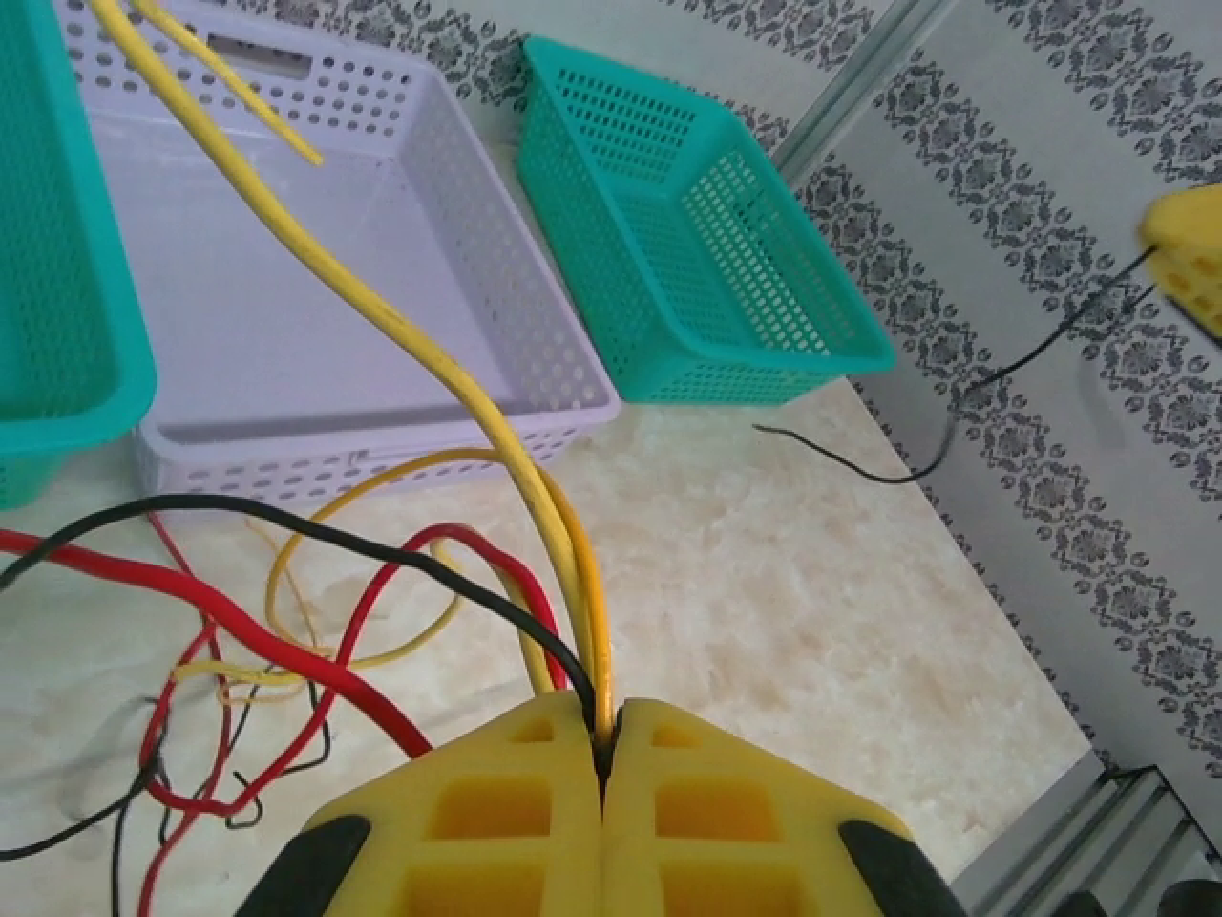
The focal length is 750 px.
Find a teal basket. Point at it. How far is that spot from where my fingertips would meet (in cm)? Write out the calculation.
Where the fingertips would meet: at (604, 738), depth ≈ 9.4 cm
Teal basket: at (715, 300), depth ≈ 73.9 cm
Forward = object depth - fingertip depth = 73.9 - 9.4 = 64.5 cm
Right of the fingertips ≈ 11.4 cm
Down from the fingertips ≈ -19.5 cm
Total distance = sqrt(forward^2 + right^2 + down^2) = sqrt(64.5^2 + 11.4^2 + (-19.5)^2) = 68.3 cm
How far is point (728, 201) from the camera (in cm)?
76.2
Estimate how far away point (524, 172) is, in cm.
66.2
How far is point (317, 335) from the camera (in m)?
0.470
